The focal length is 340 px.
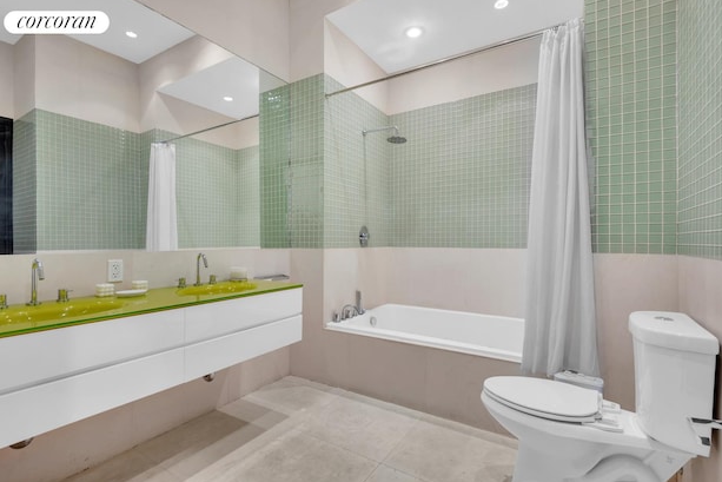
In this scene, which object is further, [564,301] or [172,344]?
[564,301]

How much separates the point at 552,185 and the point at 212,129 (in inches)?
79.2

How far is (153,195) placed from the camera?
1846 mm

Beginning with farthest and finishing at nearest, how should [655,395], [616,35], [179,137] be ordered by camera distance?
[179,137]
[616,35]
[655,395]

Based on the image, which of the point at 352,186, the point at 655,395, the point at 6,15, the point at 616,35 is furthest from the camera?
the point at 352,186

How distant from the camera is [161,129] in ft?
6.11

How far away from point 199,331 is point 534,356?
163 cm

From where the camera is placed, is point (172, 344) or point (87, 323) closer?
point (87, 323)

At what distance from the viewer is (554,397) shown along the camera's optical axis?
1.31m

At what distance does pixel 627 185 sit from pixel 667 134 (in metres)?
0.26

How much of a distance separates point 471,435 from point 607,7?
7.48 ft

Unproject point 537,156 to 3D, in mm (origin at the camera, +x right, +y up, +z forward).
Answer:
(929, 447, 1814)

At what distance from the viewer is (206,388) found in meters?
2.10

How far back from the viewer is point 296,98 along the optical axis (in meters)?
2.69

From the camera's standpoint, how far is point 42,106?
1.43 meters

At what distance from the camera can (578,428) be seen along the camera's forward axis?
118 centimetres

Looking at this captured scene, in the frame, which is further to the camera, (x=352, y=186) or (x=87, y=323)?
(x=352, y=186)

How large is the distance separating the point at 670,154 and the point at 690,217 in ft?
1.23

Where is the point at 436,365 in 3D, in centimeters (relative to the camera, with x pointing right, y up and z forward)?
(45, -75, 206)

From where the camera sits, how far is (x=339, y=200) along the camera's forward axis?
8.93 ft

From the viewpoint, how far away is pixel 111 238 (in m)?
1.65

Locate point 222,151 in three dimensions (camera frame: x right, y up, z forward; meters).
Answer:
(-0.91, 0.59, 2.24)

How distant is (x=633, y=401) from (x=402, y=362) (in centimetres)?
115
